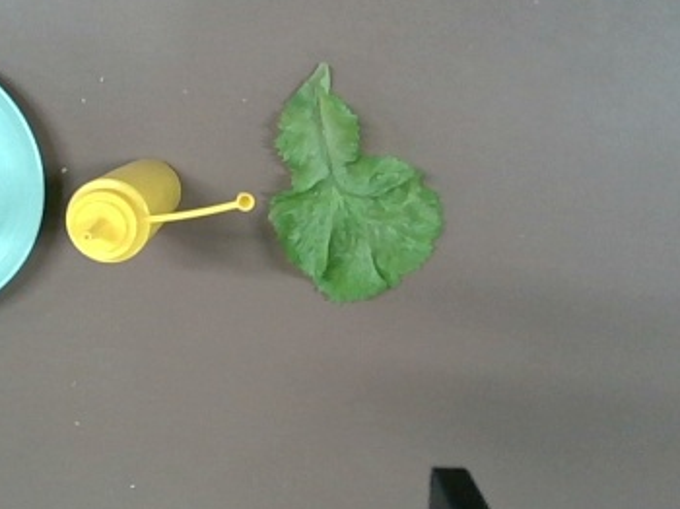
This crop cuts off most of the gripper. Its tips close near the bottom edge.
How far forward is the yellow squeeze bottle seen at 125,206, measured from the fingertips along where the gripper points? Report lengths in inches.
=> 9.7 inches along the approach axis.
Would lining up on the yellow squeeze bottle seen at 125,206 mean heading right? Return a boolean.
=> False
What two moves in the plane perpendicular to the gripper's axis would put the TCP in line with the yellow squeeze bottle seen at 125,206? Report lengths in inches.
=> You'd move 2.4 inches left and 1.3 inches up.
